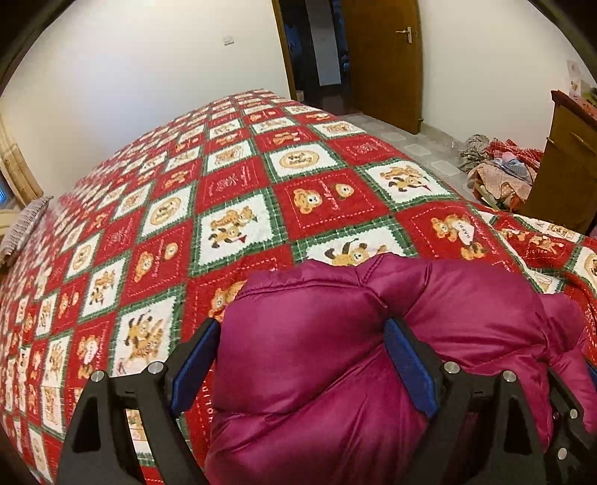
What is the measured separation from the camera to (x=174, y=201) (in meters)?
0.25

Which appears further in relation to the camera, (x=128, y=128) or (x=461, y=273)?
(x=128, y=128)

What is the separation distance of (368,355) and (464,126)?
194.2 centimetres

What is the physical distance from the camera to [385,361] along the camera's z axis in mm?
95

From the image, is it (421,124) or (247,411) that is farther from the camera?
(421,124)

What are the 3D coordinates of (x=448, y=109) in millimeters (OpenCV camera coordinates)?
(1164, -1169, 1265)

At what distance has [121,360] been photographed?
12.7 cm

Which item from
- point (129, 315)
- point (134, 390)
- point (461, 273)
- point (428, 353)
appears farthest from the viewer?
point (129, 315)

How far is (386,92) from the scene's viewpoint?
1.75 m

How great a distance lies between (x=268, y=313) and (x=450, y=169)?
1501mm

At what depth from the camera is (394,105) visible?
175.1 cm

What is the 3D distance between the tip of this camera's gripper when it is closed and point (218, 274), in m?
0.07

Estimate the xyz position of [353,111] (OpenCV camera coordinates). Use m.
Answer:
(0.559, -1.557, 2.073)

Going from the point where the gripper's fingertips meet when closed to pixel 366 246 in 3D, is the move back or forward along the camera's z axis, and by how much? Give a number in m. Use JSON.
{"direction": "forward", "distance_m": 0.029}

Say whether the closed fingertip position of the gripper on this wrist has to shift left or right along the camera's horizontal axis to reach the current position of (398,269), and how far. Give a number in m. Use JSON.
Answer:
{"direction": "right", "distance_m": 0.050}

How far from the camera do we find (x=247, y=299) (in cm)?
11.0

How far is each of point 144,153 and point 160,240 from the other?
17.44 inches

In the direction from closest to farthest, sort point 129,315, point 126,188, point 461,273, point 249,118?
point 461,273, point 129,315, point 126,188, point 249,118

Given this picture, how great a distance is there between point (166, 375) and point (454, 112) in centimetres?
206.2

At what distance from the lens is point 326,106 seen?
2015 mm

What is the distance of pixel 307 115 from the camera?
36.2 cm

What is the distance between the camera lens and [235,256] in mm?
175

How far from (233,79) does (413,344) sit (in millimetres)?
1931

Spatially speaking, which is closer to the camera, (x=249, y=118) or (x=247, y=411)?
(x=247, y=411)

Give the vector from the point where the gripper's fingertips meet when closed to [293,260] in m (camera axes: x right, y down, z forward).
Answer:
(-0.005, -0.032, 0.031)

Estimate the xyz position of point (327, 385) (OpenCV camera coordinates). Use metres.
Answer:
(0.012, 0.057, 0.091)

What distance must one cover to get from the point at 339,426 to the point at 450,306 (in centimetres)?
8.0
